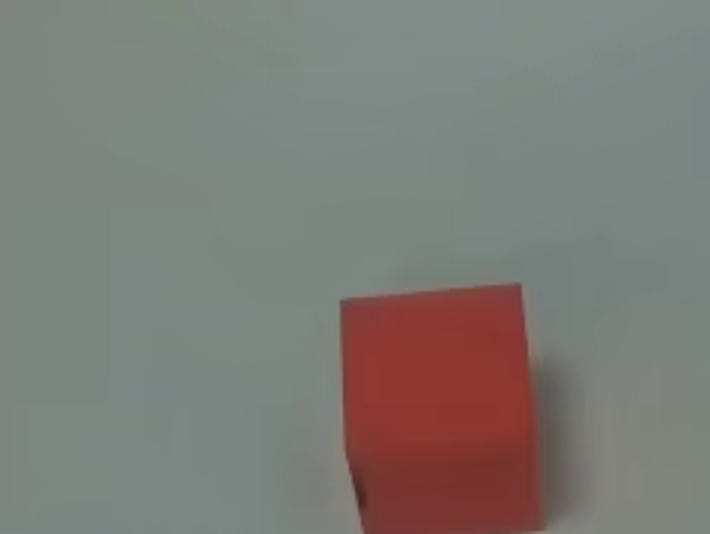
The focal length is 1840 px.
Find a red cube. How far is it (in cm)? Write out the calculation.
Location: (441, 411)
Endpoints: (342, 423), (539, 407)
Span in pixels = √((539 − 342)² + (423 − 407)²) = 198 px
Real span ≈ 3.9 cm
Depth = focal length × real span / span in pixels = 1840 × 3.9 / 198 = 36.2 cm
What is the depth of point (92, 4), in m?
0.513
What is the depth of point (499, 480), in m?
0.376
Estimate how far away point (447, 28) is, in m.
0.491
